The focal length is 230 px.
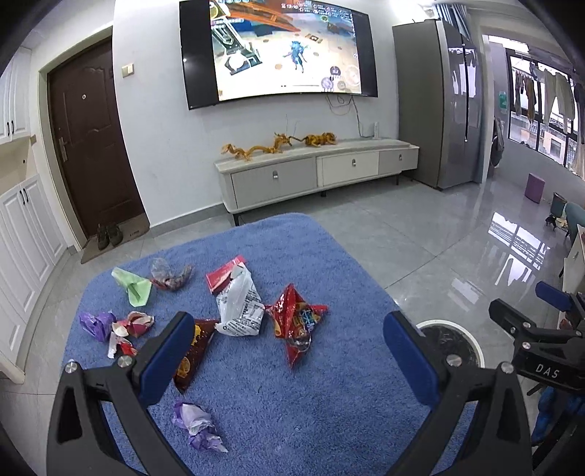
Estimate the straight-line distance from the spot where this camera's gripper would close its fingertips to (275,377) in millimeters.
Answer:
151

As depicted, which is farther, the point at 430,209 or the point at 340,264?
the point at 430,209

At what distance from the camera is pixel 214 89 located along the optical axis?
1.10 m

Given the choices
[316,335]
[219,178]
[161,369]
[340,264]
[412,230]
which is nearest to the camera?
[161,369]

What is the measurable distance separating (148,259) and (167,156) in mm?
1168

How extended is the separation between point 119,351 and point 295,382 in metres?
0.27

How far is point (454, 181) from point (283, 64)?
1.95m

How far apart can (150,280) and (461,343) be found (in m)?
0.73

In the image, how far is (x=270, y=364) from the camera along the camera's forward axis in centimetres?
24.2

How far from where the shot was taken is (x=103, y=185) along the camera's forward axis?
1.57 m

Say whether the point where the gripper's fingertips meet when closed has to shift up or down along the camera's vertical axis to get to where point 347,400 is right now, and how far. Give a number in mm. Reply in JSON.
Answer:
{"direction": "down", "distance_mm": 129}

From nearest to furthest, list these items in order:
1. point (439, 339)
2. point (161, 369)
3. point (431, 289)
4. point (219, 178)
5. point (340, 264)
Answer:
point (161, 369) → point (340, 264) → point (439, 339) → point (431, 289) → point (219, 178)

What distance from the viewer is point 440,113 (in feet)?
4.59

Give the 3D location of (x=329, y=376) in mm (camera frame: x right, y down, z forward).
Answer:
(46, 146, 221)

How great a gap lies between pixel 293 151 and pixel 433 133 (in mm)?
1375

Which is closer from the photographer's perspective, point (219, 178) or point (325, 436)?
point (325, 436)

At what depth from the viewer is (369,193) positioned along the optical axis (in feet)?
5.89

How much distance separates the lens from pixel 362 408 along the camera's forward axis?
183mm

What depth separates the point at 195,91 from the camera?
3.464 ft

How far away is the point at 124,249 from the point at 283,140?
4.792 ft

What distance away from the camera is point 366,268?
104.6cm

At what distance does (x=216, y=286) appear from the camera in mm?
332

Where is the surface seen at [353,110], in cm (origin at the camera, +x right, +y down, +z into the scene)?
(55.4, -118.7, 164.0)

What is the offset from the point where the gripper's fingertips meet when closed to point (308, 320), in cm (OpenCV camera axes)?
(2.4, 5.6, 13.6)

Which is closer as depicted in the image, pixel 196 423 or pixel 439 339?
pixel 196 423

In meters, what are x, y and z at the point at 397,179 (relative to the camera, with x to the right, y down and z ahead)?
(1.040, -0.645, 1.907)

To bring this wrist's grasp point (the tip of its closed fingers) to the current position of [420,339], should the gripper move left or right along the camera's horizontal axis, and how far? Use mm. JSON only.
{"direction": "right", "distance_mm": 55}
